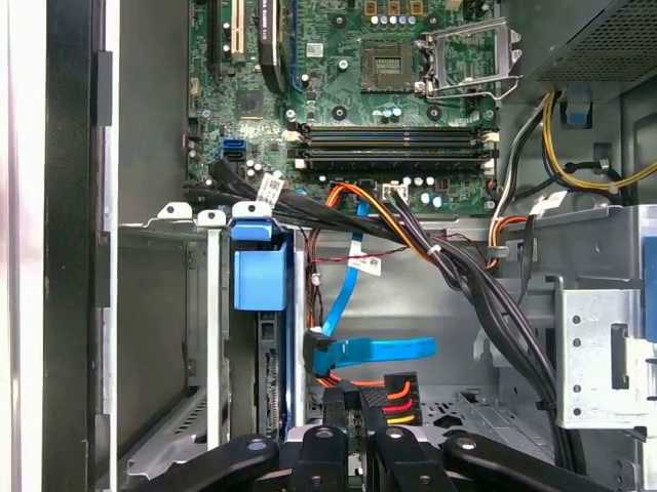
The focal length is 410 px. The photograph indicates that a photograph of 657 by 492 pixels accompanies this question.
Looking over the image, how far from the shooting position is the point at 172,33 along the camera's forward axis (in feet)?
0.959

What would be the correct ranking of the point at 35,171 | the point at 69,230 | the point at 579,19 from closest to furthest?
the point at 69,230 → the point at 579,19 → the point at 35,171

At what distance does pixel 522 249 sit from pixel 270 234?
0.192m

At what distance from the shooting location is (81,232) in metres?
0.164

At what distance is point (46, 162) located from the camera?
0.540 ft

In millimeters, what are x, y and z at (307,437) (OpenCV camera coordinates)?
(-5, 52, 114)

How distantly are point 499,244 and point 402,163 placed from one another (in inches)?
3.85

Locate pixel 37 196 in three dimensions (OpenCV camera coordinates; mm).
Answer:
(-246, -46, 344)

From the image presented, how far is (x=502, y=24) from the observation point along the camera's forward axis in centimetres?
30.2

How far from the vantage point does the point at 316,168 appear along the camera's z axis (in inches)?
12.29

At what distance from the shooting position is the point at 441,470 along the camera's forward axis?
0.305ft

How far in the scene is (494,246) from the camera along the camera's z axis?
298mm

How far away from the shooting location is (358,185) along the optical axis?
0.310 meters

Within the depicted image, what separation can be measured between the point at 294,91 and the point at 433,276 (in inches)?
7.43

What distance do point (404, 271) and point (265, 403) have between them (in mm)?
189

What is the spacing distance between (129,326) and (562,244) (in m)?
0.252

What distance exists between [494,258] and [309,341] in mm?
173

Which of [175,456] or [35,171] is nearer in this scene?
[175,456]

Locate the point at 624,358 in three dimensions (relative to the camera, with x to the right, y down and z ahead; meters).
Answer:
(0.131, 0.047, 0.177)

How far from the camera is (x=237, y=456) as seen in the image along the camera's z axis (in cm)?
10.2

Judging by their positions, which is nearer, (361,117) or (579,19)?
(579,19)

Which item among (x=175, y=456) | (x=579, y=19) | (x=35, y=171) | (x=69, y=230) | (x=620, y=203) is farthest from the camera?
(x=35, y=171)
